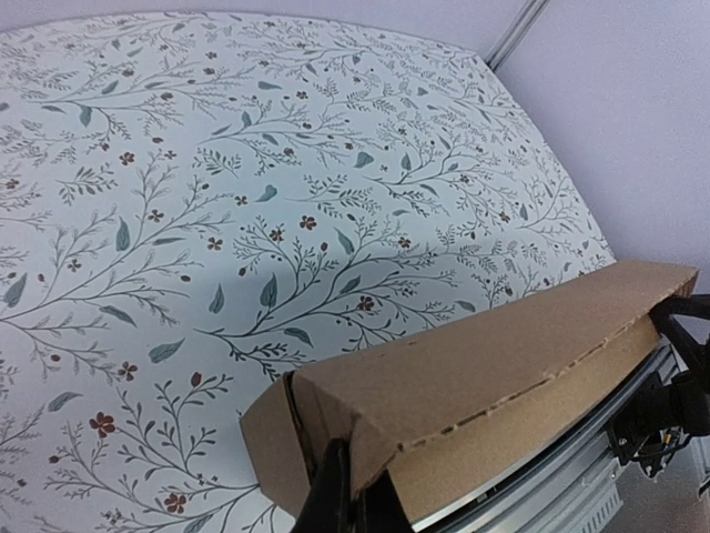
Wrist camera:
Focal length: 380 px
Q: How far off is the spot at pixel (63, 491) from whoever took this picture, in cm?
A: Roughly 18.1 cm.
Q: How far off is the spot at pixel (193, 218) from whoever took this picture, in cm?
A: Roughly 32.3 cm.
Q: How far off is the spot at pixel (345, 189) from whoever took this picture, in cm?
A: Roughly 40.3 cm.
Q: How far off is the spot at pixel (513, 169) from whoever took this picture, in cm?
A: Roughly 55.5 cm.
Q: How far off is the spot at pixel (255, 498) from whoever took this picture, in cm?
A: Roughly 23.3 cm.
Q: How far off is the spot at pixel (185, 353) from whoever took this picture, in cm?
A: Roughly 26.7 cm.
